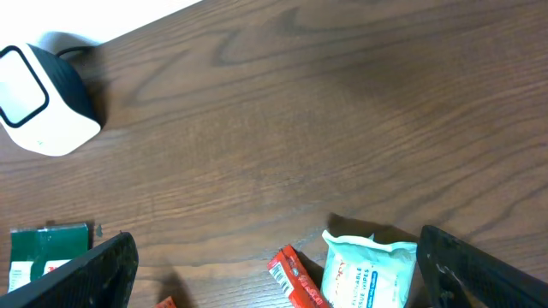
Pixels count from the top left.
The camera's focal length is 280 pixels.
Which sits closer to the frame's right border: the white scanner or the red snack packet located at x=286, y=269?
The red snack packet

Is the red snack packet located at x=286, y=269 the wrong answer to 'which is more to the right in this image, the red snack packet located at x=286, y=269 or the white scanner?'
No

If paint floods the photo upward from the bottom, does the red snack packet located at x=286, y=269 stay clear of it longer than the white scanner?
No

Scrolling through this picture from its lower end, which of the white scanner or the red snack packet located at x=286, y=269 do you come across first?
The red snack packet

